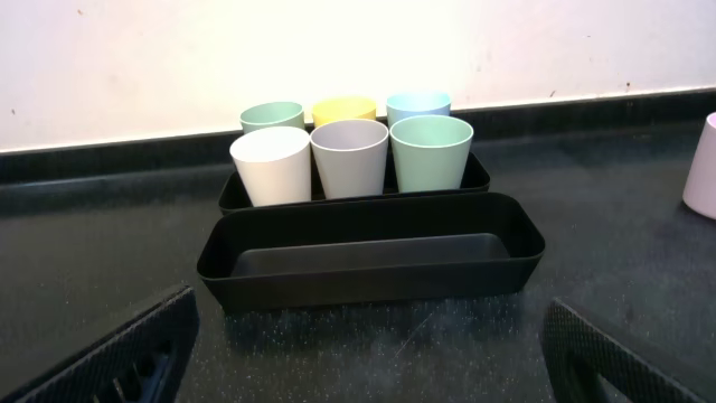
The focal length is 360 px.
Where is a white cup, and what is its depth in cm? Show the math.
Location: (276, 149)
Edges: (237, 169), (309, 162)
Span in the image = √((309 − 237)² + (169 − 162)²) = 72 px
Physical span ≈ 6.8 cm
Depth = focal length × physical span ÷ span in the image = 360 × 6.8 ÷ 72 = 34.0 cm
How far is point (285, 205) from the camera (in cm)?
33.0
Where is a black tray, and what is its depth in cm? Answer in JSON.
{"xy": [445, 245], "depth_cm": 33.2}
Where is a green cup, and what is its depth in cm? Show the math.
Location: (439, 149)
Edges: (394, 155), (468, 150)
Span in the image = √((468 − 394)² + (155 − 150)²) = 74 px
Physical span ≈ 6.7 cm
Depth = focal length × physical span ÷ span in the image = 360 × 6.7 ÷ 74 = 32.6 cm
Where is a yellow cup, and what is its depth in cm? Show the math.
Location: (341, 108)
Edges: (312, 114), (375, 105)
Span in the image = √((375 − 312)² + (114 − 105)²) = 64 px
Physical span ≈ 7.3 cm
Depth = focal length × physical span ÷ span in the image = 360 × 7.3 ÷ 64 = 41.1 cm
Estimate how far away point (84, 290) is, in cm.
32.1
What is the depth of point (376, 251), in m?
0.333
